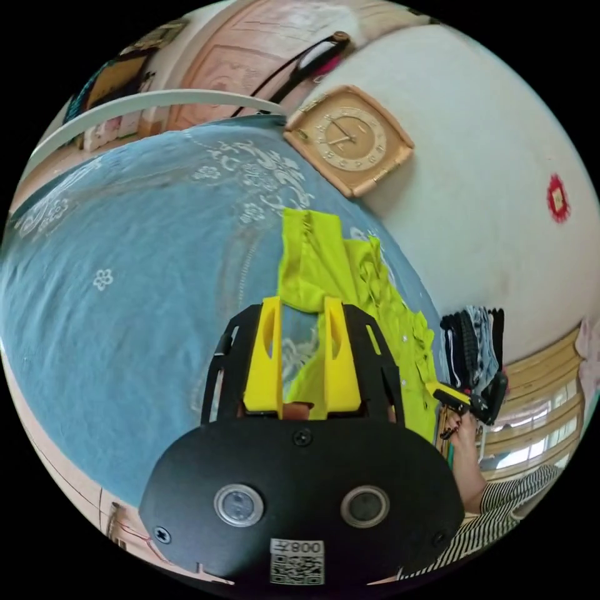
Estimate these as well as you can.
Of the spot at pixel (397, 334) and the spot at pixel (256, 190), the camera is closer to the spot at pixel (256, 190).
As the crow flies, the spot at pixel (397, 334) to the spot at pixel (415, 346) is 0.14 m.
Between the spot at pixel (424, 313) and the spot at pixel (157, 302), the more distant from the lens is the spot at pixel (424, 313).
The range from the camera to the spot at pixel (415, 346) is 0.49 m.
The spot at pixel (256, 190) lies at a distance from the spot at pixel (200, 338) of about 0.28 m.
